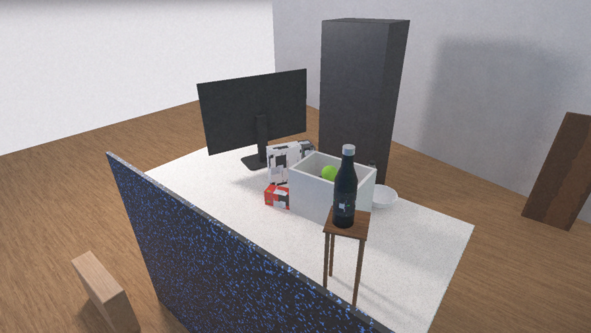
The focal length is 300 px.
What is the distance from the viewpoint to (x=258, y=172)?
1.644m

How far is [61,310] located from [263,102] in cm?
188.1

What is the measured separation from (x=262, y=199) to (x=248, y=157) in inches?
16.94

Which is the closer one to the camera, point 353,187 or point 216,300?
point 353,187

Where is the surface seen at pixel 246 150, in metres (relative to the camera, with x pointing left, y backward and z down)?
(0.307, -1.887, -0.101)

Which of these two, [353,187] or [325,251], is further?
[325,251]

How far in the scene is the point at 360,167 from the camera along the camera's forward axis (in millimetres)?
1253

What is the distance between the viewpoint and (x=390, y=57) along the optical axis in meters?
2.254

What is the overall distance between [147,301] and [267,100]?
154.6cm

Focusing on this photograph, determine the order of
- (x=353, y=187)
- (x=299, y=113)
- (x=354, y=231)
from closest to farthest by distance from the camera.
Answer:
(x=353, y=187)
(x=354, y=231)
(x=299, y=113)

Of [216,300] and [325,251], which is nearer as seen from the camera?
[325,251]

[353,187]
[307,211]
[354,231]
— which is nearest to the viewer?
[353,187]

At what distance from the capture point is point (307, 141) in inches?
62.81

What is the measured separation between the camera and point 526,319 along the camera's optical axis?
1859mm

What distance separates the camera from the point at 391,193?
140.0 centimetres

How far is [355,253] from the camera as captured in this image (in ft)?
3.682

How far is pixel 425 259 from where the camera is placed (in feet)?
3.577

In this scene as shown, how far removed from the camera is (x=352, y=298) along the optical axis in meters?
0.917

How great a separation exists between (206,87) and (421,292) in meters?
1.215

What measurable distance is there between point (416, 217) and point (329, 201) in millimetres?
416

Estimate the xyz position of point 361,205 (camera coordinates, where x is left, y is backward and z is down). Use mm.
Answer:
(-262, -1194, 155)

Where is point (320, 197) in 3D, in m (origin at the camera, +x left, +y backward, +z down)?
(-0.101, -1.197, 0.124)

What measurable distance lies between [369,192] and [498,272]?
1637 millimetres
